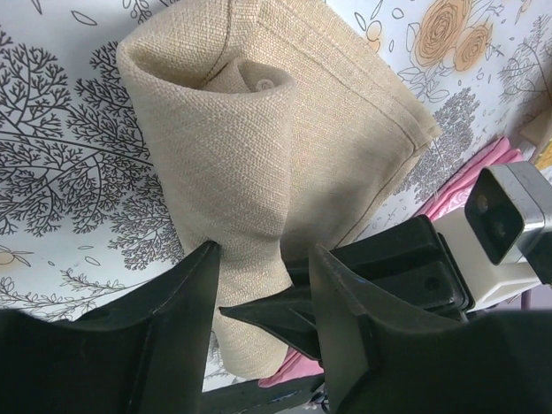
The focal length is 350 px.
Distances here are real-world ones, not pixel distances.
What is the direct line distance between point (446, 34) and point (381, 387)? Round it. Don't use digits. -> nineteen centimetres
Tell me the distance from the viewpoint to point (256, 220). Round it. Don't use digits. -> fourteen centimetres
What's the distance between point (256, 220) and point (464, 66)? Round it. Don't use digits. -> eighteen centimetres
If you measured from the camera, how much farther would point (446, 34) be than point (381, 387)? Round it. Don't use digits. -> thirteen centimetres
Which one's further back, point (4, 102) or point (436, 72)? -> point (436, 72)
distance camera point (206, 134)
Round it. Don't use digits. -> ten centimetres
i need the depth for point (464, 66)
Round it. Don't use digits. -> twenty-two centimetres
